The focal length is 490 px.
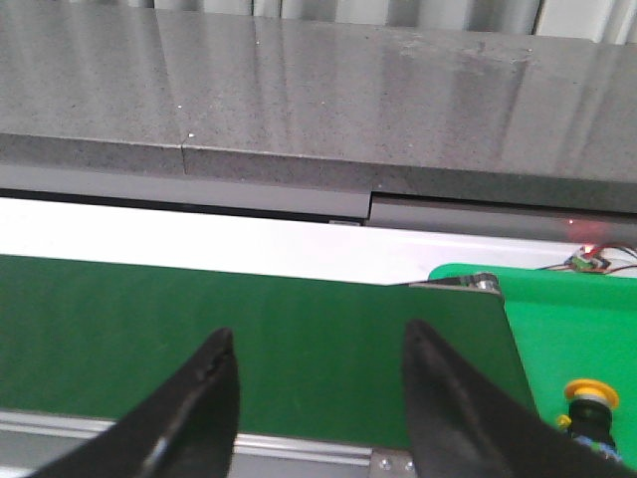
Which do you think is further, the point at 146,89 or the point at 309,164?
the point at 146,89

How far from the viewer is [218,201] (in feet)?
1.948

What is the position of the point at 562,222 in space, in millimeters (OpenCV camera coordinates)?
(290, -6, 578)

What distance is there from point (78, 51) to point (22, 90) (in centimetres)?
16.1

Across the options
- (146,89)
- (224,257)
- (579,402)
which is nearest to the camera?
(579,402)

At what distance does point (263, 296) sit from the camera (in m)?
0.401

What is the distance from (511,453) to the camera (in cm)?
6.5

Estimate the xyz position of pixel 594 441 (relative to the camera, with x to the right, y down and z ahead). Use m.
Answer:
(0.198, 0.152, 0.350)

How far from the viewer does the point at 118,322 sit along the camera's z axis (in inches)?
14.74

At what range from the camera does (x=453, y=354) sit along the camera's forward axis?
0.304 feet

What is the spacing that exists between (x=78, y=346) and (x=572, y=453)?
0.359m

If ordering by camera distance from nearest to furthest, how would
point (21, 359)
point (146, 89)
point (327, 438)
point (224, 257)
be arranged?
point (327, 438), point (21, 359), point (224, 257), point (146, 89)

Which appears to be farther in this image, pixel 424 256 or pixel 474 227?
pixel 474 227

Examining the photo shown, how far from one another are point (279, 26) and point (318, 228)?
530mm

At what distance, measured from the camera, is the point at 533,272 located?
0.496 meters

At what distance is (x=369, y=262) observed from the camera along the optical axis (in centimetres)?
54.5

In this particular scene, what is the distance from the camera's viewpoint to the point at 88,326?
370 mm

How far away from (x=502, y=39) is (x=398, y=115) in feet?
1.508

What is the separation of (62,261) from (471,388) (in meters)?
0.420

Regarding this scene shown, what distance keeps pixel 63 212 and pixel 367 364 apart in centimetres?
43.0

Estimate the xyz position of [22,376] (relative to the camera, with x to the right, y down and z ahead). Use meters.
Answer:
(-0.197, 0.100, 0.332)

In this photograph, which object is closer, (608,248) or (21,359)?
(21,359)

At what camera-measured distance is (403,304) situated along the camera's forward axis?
1.309 feet
